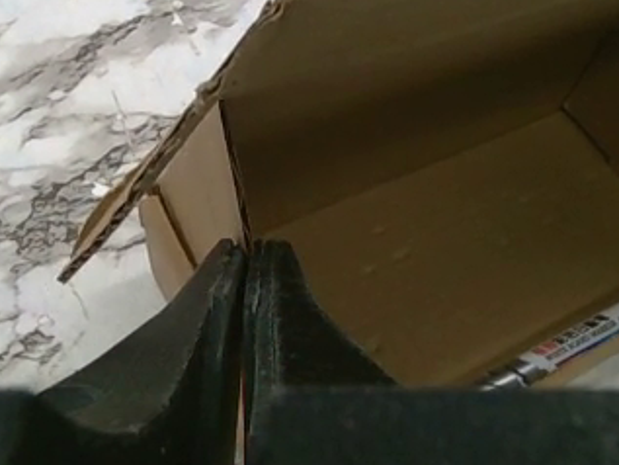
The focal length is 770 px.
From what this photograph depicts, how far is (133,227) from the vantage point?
260 mm

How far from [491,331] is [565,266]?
0.037m

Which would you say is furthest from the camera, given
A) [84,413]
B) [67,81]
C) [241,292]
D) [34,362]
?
[67,81]

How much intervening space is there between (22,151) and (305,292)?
18.8 centimetres

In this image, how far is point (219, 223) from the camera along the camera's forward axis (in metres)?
0.161

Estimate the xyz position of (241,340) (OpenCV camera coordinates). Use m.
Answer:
(-0.009, 0.014, 0.102)

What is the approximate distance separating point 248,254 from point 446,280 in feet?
0.435

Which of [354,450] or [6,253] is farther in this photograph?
[6,253]

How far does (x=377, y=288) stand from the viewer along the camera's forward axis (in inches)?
9.84

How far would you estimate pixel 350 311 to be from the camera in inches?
9.66

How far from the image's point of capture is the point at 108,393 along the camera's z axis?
0.077 m

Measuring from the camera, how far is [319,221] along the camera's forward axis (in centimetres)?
25.2

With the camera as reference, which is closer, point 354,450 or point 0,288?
point 354,450

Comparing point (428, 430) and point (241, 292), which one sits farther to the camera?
point (241, 292)

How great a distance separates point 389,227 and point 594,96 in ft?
0.299

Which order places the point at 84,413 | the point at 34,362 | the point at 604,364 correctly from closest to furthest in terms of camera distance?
the point at 84,413 → the point at 34,362 → the point at 604,364

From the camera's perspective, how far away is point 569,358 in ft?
0.811

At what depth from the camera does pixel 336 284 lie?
0.247m

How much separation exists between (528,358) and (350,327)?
5.8 centimetres

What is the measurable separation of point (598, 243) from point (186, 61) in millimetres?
168

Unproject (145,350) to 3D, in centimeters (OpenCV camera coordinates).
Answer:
(-1.9, 1.4, 9.2)

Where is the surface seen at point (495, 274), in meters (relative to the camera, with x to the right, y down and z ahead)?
(0.062, 0.014, 0.259)

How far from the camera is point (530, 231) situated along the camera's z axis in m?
0.268
